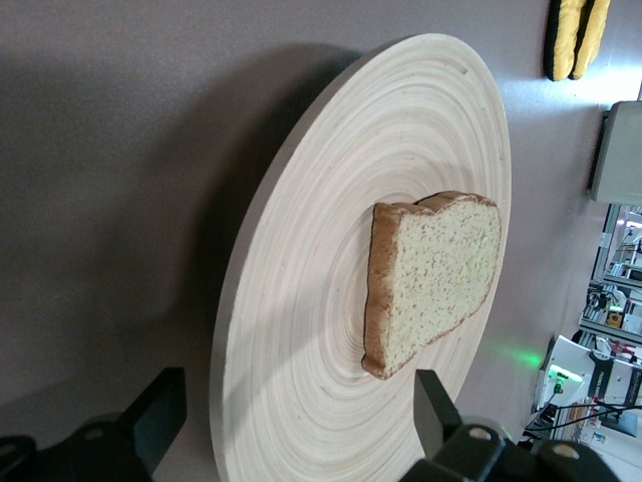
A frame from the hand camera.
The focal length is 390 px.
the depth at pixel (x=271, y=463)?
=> The camera is separated from pixel (x=271, y=463) by 19.4 cm.
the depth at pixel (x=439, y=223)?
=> The camera is separated from pixel (x=439, y=223) by 26.2 cm.
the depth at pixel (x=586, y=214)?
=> The camera is separated from pixel (x=586, y=214) by 108.9 cm.
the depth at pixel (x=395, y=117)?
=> The camera is separated from pixel (x=395, y=117) by 20.7 cm.
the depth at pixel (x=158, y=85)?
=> The camera is separated from pixel (x=158, y=85) by 14.2 cm.
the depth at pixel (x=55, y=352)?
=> The camera is separated from pixel (x=55, y=352) by 13.4 cm.
